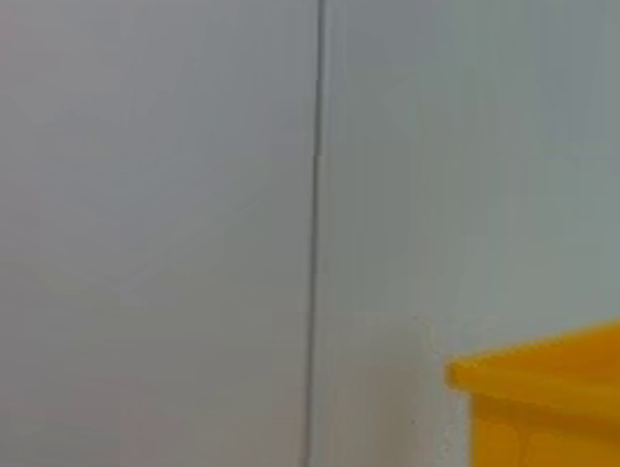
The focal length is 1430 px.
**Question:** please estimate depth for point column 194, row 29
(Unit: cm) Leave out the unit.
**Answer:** 54.1

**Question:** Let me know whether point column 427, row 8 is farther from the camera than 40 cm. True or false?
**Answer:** True.

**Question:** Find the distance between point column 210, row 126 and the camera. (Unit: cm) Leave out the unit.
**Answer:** 55.2

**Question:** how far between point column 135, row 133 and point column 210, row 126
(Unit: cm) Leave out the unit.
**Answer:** 3.7

